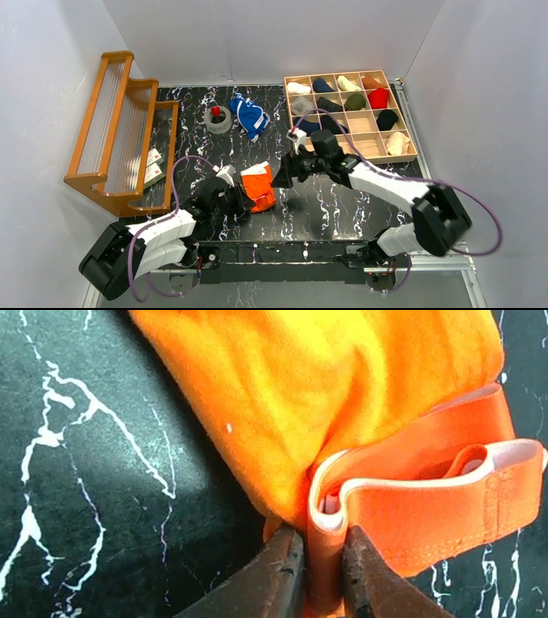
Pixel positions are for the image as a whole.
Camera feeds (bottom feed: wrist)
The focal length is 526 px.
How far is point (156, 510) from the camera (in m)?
0.130
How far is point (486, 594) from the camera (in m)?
0.246
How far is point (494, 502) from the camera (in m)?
0.146
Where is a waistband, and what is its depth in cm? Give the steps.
Position in the image: (431, 497)
Endpoints: (381, 441), (441, 560)
Span in pixels = √((441 − 381)² + (560 − 441)²) = 133 px
Real span ≈ 3.9 cm
Depth = focal length × real span / span in pixels = 526 × 3.9 / 133 = 15.4 cm
